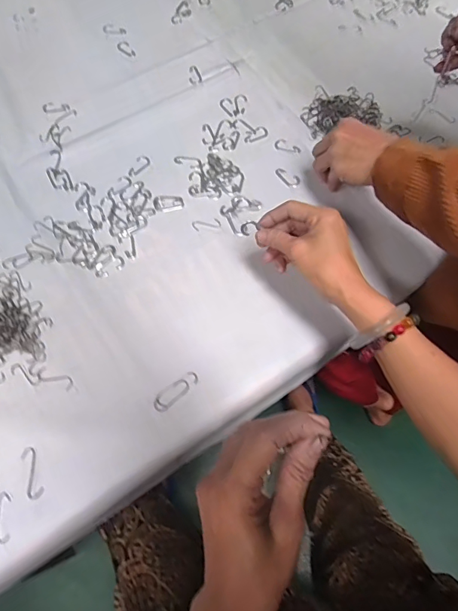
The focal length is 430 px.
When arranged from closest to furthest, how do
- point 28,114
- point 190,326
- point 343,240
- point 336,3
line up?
1. point 343,240
2. point 190,326
3. point 28,114
4. point 336,3

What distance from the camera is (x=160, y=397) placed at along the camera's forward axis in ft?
1.471

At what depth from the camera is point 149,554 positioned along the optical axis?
532mm

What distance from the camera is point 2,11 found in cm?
66.5

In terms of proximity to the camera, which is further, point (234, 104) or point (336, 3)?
point (336, 3)

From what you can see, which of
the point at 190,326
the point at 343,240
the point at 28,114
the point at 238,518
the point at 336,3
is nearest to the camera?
the point at 238,518

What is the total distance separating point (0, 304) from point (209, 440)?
0.916 ft

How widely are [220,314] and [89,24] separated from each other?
0.521 metres

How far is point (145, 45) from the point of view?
0.650m

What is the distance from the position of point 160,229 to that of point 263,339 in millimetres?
189

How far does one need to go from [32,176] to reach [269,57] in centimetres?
39.0

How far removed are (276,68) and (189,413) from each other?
0.519 m

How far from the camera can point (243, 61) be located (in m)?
0.642

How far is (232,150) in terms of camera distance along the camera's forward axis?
581 millimetres

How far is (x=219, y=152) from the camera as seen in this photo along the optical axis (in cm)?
58.0

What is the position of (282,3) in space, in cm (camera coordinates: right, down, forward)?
(8.6, -48.8, 69.1)

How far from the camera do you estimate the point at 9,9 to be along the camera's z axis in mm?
667

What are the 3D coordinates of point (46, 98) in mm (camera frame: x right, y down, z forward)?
(-257, -292, 604)

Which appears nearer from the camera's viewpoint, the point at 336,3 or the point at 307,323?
the point at 307,323

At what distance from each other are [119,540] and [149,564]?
0.218 feet

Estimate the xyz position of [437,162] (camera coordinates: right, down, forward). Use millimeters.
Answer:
(188, -128, 384)

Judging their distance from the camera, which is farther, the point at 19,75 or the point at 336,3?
the point at 336,3

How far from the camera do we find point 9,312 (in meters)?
0.478
